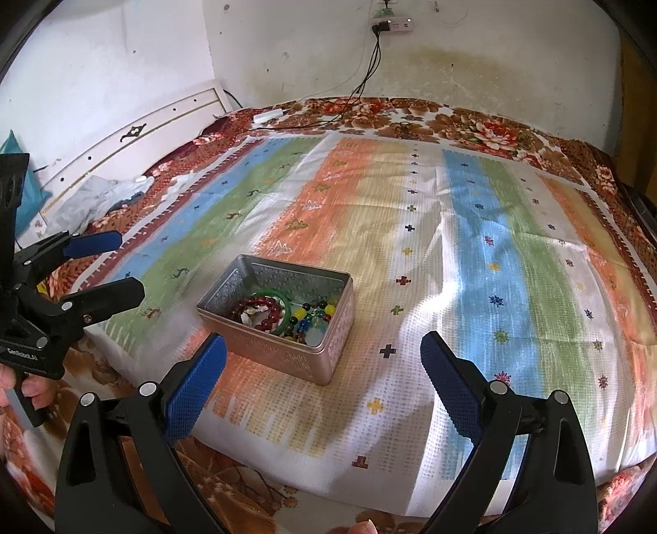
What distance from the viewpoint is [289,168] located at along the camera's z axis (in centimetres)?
61.1

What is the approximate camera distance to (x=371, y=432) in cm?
18.3

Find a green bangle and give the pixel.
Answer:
[287, 306]

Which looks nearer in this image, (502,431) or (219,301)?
(502,431)

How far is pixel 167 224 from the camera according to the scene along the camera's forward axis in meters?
0.486

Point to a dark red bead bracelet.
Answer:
(255, 303)

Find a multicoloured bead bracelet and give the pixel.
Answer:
[312,312]

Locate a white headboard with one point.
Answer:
(123, 136)

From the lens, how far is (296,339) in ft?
0.864

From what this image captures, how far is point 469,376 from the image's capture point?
0.073 metres

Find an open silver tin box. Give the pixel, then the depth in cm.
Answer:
(287, 361), 21.5 cm

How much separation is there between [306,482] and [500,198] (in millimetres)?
597

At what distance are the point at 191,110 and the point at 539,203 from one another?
1.454 m

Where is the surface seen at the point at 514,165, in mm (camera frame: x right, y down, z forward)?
(587, -325, 585)

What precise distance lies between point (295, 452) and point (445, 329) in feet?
0.669

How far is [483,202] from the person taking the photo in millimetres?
435

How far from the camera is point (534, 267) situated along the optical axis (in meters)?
0.304

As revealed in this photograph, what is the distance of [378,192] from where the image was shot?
48.0 cm

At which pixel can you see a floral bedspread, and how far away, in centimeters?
(472, 123), 72.8 centimeters

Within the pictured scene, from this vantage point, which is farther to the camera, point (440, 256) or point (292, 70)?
point (292, 70)

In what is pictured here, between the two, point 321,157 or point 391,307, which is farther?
point 321,157

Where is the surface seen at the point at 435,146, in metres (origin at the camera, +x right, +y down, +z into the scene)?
(0.333, -0.380, 0.669)

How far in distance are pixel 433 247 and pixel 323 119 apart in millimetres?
812
